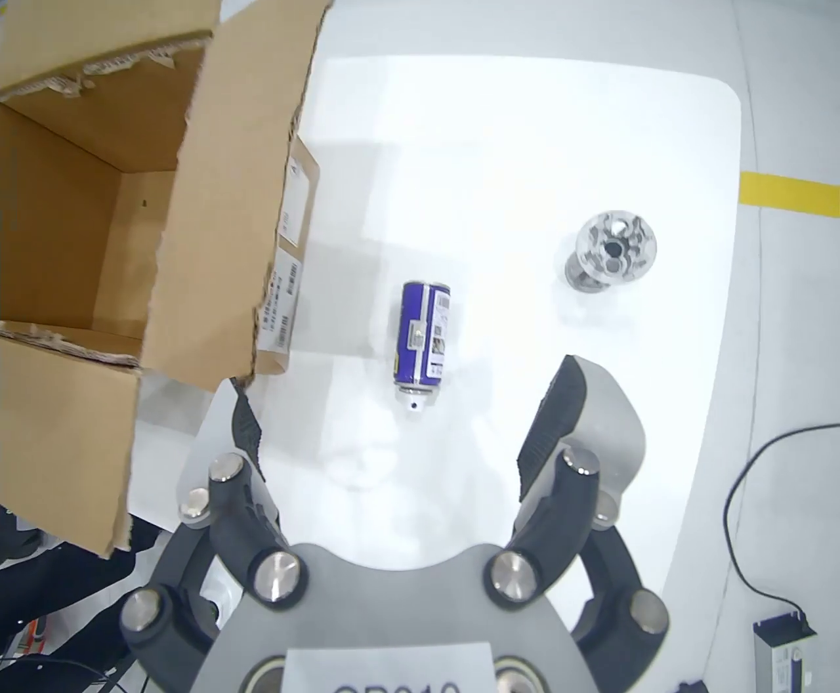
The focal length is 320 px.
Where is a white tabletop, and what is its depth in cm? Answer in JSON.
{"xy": [525, 131], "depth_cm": 31.0}
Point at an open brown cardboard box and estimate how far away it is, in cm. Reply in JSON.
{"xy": [216, 197], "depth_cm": 17.9}
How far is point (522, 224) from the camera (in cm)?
30.4
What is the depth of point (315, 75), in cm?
35.9
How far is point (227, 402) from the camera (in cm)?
10.1
